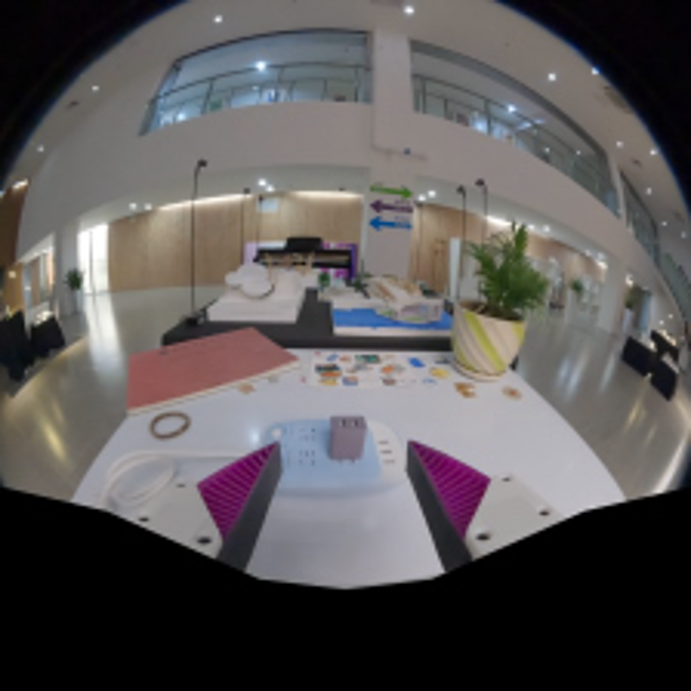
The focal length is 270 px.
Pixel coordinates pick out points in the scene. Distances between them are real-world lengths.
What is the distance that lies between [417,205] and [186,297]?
4982 millimetres

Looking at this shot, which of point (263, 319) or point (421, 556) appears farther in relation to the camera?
point (263, 319)

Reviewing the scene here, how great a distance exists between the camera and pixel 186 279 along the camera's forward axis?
203.06 inches

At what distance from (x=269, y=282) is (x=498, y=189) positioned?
3.991 metres

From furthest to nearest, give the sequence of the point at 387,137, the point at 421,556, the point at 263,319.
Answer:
the point at 387,137 → the point at 263,319 → the point at 421,556

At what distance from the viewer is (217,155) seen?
104.82 inches

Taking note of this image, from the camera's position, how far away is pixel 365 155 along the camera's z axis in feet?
9.443

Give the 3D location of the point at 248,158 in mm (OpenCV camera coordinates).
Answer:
(-1291, -2456, 2763)

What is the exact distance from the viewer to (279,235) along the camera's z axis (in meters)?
5.132

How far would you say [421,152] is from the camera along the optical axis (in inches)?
112.54

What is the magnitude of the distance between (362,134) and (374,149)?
0.282 metres

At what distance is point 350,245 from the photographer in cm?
523.2

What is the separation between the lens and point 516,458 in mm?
322

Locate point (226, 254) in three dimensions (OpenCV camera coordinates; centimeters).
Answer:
(-252.6, -190.7, 511.2)

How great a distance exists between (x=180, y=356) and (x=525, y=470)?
2.365 feet

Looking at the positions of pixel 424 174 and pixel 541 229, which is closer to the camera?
pixel 424 174

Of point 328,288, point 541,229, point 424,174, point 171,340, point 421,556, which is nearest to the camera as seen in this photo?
point 421,556

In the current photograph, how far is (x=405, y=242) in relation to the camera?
340.7 cm

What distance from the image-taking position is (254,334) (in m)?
0.692

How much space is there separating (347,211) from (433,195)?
1.816 metres

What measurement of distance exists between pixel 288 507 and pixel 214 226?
19.629 feet

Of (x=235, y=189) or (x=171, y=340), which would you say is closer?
(x=171, y=340)

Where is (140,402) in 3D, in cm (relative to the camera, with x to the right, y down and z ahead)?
(-36.8, 10.4, 36.9)
